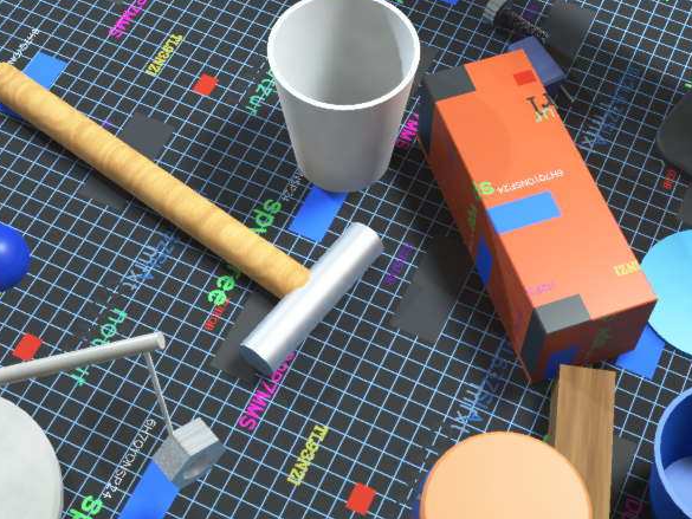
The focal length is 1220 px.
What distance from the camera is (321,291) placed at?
74.7cm

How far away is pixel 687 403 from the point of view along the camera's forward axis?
666 mm

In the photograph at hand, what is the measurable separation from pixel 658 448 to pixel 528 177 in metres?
0.19

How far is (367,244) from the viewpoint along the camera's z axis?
2.510 feet

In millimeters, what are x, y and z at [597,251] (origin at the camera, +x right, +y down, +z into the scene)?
(148, -5, 713)

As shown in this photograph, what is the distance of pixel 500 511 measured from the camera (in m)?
0.56

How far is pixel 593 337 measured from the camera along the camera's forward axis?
0.71 metres

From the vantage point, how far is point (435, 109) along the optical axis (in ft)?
2.53

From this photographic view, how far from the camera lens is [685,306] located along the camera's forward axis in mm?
767

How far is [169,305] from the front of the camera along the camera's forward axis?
770 millimetres

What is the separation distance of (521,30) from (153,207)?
29.2 cm

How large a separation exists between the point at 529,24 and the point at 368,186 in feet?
0.57

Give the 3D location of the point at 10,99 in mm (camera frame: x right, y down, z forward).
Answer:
(-226, -107, 827)

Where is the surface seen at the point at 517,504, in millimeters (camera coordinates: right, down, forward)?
(79, 113, 561)

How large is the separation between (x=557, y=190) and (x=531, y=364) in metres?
0.11

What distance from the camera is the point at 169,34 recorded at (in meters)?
0.88
